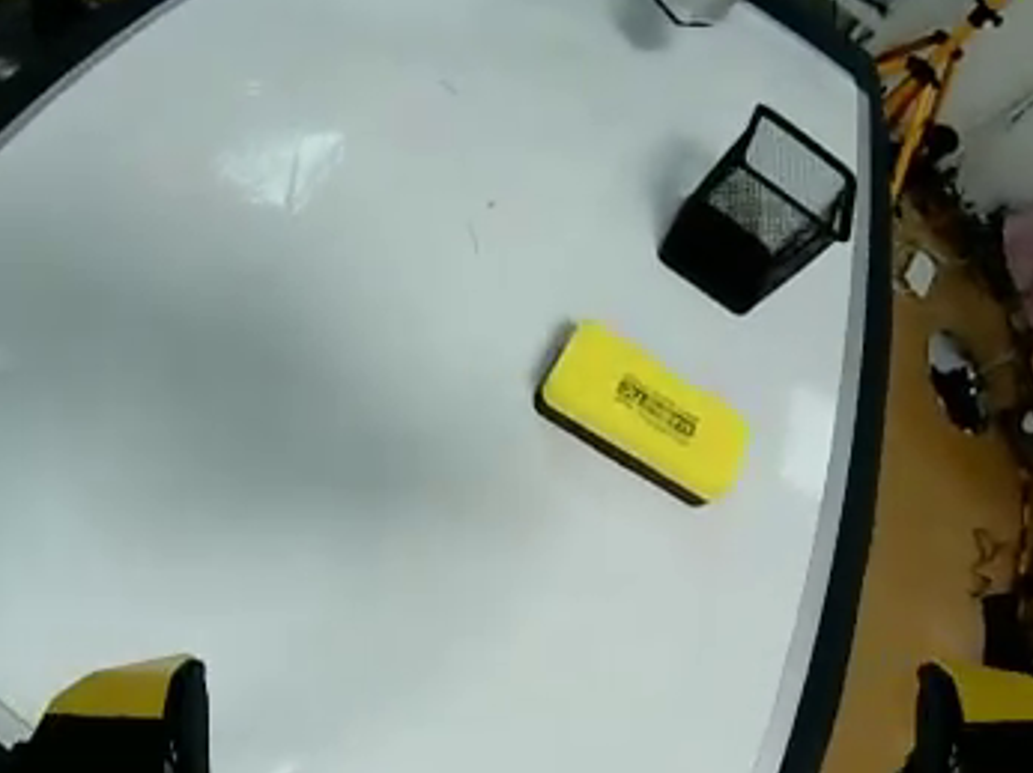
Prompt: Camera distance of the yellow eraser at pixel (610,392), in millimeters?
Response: about 308 millimeters

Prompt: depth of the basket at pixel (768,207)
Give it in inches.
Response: about 12.5 inches

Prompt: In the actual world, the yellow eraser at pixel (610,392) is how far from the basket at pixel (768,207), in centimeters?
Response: about 13.4 centimeters

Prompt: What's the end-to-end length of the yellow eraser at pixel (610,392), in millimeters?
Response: about 109 millimeters

